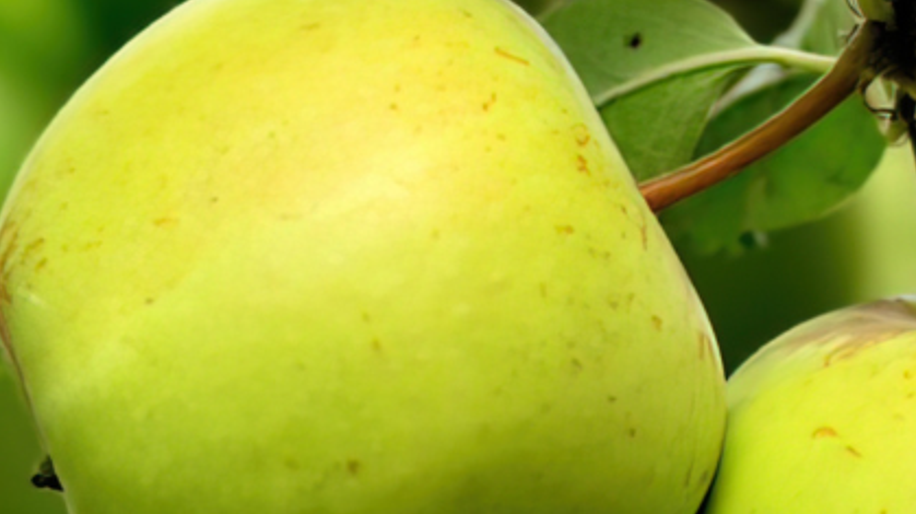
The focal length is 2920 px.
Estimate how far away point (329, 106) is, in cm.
25.6
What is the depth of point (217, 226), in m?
0.25
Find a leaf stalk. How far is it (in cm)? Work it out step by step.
Location: (718, 62)
Edge pixels: (595, 99), (836, 57)
Apparent size = sqrt((836 - 595)**2 + (99 - 57)**2) = 245 px
True size ~ 2.7 cm
Depth = focal length * true size / apparent size = 2920 * 2.7 / 245 = 32.2 cm
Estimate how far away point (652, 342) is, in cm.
26.4
